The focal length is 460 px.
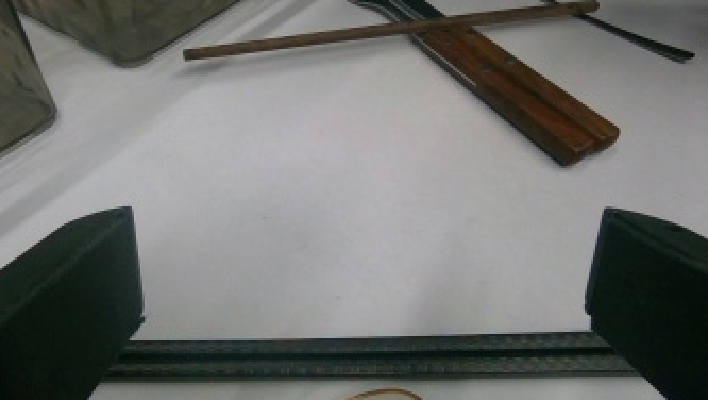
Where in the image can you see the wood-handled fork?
[464, 37]

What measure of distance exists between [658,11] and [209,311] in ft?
1.110

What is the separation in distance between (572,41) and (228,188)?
0.726 ft

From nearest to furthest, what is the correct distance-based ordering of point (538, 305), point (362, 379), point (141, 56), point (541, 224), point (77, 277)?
point (77, 277), point (362, 379), point (538, 305), point (541, 224), point (141, 56)

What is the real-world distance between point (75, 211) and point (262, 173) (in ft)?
0.222

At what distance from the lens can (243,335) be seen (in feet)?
0.448

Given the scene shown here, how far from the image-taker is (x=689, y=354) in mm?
68

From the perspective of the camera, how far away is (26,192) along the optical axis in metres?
0.155

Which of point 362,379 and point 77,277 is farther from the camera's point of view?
point 362,379

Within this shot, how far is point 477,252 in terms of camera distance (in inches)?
6.64

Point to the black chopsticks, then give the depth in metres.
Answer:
[371,356], 0.137 metres

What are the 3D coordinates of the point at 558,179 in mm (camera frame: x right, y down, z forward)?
(85, -9, 199)

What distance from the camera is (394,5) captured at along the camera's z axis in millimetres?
265

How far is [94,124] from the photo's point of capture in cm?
18.0

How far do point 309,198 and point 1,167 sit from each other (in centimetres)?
11.5

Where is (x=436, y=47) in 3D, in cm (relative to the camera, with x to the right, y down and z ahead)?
(4.2, -7.7, 23.6)

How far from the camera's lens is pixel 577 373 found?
14.4 centimetres

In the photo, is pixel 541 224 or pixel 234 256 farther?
pixel 541 224

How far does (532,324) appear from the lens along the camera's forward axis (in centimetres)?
15.4
